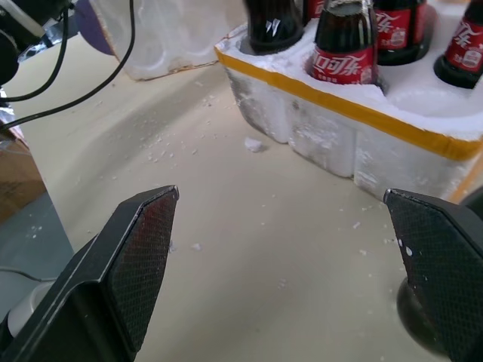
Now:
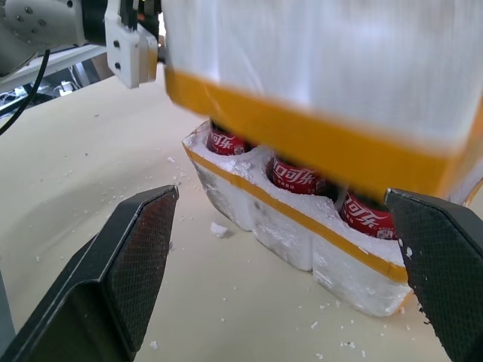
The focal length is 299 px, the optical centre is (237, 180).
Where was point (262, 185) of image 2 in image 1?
[302, 79]
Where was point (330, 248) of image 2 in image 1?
[378, 137]
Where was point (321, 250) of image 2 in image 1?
[366, 143]
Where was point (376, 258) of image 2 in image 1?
[433, 135]
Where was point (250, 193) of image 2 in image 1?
[288, 91]
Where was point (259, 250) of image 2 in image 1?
[296, 160]
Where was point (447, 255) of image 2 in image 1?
on the gripper
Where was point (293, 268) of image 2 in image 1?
[333, 175]
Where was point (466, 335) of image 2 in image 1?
on the gripper
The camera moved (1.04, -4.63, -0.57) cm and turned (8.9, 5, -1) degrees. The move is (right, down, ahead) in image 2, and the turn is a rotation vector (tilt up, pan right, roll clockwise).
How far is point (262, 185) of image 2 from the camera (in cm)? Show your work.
Same point in image 1: (302, 79)
Lens distortion: small
With the camera's turn undone = (302, 79) rotated by (-8.9, -5, 1) degrees = (274, 131)
Shift in y = 131 - 185 = -54 px
Pixels from centre = 131 - 180 = -49 px
Depth = (focal length · move down - pixels from centre · move ahead) / shift = (299 · (-4.63) - (-49) · (-0.57)) / (-54) = (-1384.37 - 27.93) / (-54) = -1412.3 / (-54) = 26.2 cm
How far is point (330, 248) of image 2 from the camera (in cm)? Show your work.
Same point in image 1: (378, 137)
Lens distortion: small
With the camera's turn undone = (378, 137) rotated by (-8.9, -5, 1) degrees = (346, 187)
Shift in y = 187 - 248 = -61 px
Pixels from centre = 187 - 180 = 7 px
Depth = (focal length · move down - pixels from centre · move ahead) / shift = (299 · (-4.63) - 7 · (-0.57)) / (-61) = (-1384.37 - (-3.99)) / (-61) = -1380.38 / (-61) = 22.6 cm
